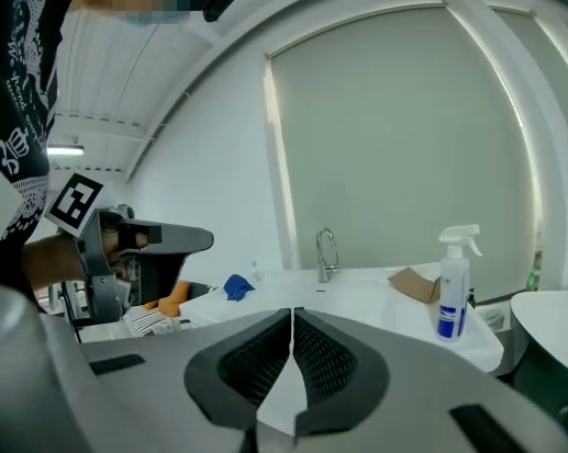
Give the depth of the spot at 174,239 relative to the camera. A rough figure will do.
16 cm
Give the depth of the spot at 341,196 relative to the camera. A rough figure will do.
91 cm
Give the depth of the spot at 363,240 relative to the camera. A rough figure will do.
86 cm
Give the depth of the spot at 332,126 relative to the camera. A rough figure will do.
90 cm
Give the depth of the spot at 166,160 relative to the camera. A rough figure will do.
181 cm
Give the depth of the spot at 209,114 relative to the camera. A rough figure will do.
129 cm
